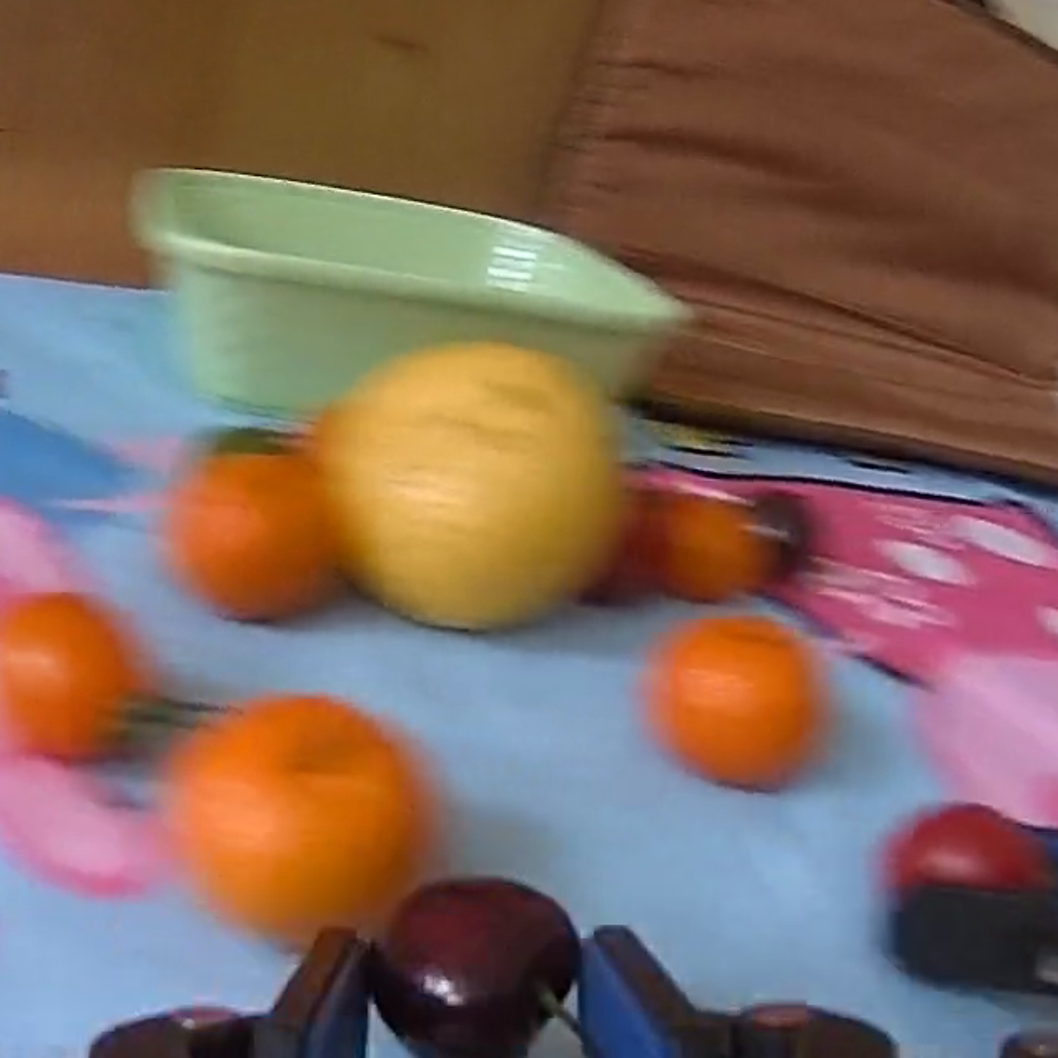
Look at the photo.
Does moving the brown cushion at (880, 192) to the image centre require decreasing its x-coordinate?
Yes
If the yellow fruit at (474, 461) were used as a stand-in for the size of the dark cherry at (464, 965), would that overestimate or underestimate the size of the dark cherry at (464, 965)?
Overestimate
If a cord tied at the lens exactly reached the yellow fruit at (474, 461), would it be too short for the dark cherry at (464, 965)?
No
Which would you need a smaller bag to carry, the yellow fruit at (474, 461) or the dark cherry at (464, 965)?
The dark cherry
